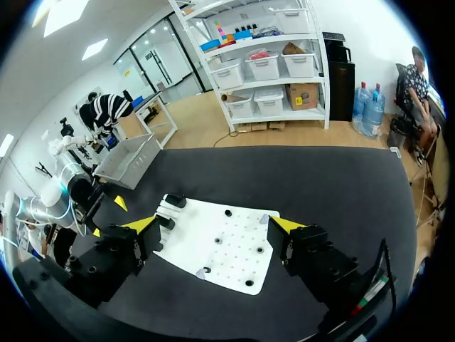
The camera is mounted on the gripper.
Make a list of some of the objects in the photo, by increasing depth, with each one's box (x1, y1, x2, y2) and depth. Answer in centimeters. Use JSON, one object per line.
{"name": "gray plastic crate", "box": [94, 133, 161, 190], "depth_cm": 65.2}
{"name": "white storage bin", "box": [282, 53, 316, 78], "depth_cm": 92.8}
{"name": "white storage bin", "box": [245, 52, 279, 81], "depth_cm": 106.4}
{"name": "white metal shelf", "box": [219, 69, 324, 93], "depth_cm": 109.5}
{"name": "white storage bin", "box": [210, 58, 244, 90], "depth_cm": 121.3}
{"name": "cardboard box", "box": [286, 83, 318, 111], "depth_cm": 124.6}
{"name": "white metal shelf", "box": [231, 98, 325, 125], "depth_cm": 125.6}
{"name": "white storage bin", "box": [254, 86, 284, 117], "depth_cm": 133.8}
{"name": "cardboard box", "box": [269, 121, 286, 130], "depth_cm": 152.1}
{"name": "white storage bin", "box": [227, 90, 256, 118], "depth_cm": 152.8}
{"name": "cardboard box", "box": [252, 122, 268, 131], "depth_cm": 165.6}

